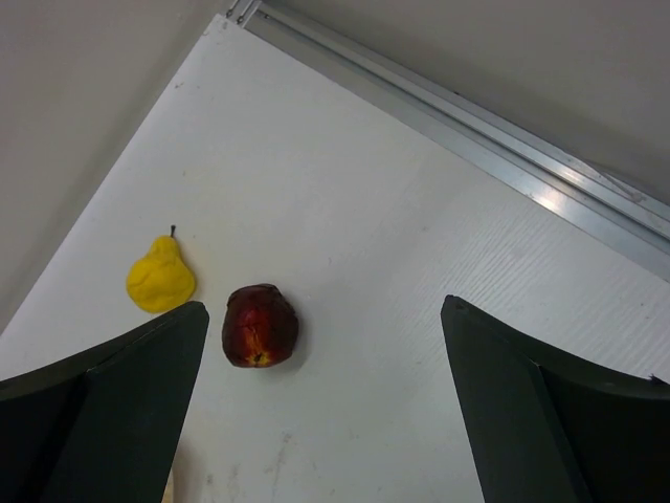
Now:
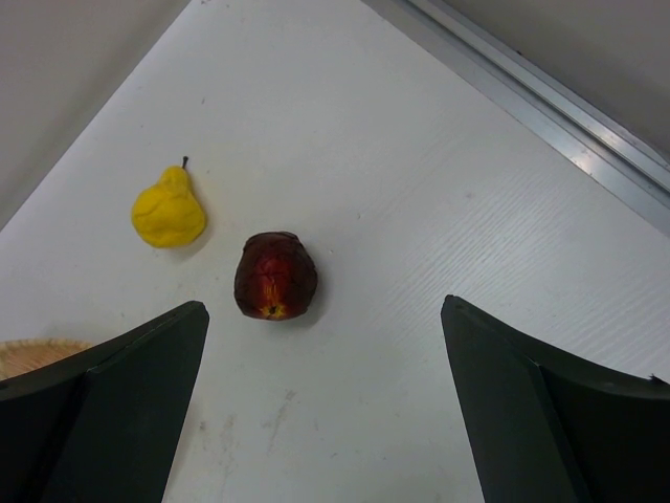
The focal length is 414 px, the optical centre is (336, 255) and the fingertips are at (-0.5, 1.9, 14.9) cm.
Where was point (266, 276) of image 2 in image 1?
[247, 327]
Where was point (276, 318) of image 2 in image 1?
[263, 365]
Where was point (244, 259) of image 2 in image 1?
[228, 314]
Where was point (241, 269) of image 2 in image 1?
[226, 324]
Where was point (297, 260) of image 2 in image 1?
[276, 308]
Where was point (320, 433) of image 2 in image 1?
[319, 471]
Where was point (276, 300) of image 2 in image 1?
[260, 348]
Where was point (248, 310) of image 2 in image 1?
[236, 361]
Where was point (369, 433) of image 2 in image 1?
[363, 466]
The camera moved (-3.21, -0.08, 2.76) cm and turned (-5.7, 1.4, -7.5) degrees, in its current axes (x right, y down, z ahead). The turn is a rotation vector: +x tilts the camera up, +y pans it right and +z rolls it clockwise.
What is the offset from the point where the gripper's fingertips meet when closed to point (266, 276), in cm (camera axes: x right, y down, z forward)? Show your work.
In image 1: (247, 327)
Lens distortion: small
With the camera's turn undone = (247, 327) rotated by (5.7, -1.4, 7.5) degrees = (231, 273)
Parallax in x = 231 − 266 = -35 px
Pixels from centre = 231 − 336 = -105 px
Depth = (focal length × move right − pixels from centre × move ahead) ÷ parallax = (414 × (-3.21) − (-105) × 2.76) ÷ (-35) = (-1328.94 − (-289.8)) ÷ (-35) = -1039.14 ÷ (-35) = 29.7 cm
Right of the camera = (x − centre x) × depth ÷ focal length = (266 − 336) × 29.7 ÷ 414 = -5.0 cm
Down from the camera = (y − centre y) × depth ÷ focal length = (276 − 255) × 29.7 ÷ 414 = 1.5 cm
Offset = (right, down, depth) − fingertips = (-5.0, 1.5, 29.7) − (-0.5, 1.9, 14.9) = (-4.5, -0.4, 14.8) cm
Between the fingers? no
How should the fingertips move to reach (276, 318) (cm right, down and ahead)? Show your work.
In image 1: (263, 365)
Lens distortion: small
With the camera's turn undone = (263, 365) rotated by (5.7, -1.4, 7.5) degrees = (243, 312)
Parallax in x = 243 − 276 = -33 px
Pixels from centre = 243 − 336 = -93 px
Depth = (focal length × move right − pixels from centre × move ahead) ÷ parallax = (414 × (-3.21) − (-93) × 2.76) ÷ (-33) = (-1328.94 − (-256.68)) ÷ (-33) = -1072.26 ÷ (-33) = 32.5 cm
Right of the camera = (x − centre x) × depth ÷ focal length = (276 − 336) × 32.5 ÷ 414 = -4.7 cm
Down from the camera = (y − centre y) × depth ÷ focal length = (318 − 255) × 32.5 ÷ 414 = 4.9 cm
Offset = (right, down, depth) − fingertips = (-4.7, 4.9, 32.5) − (-0.5, 1.9, 14.9) = (-4.2, 3.0, 17.6) cm
Between the fingers? no
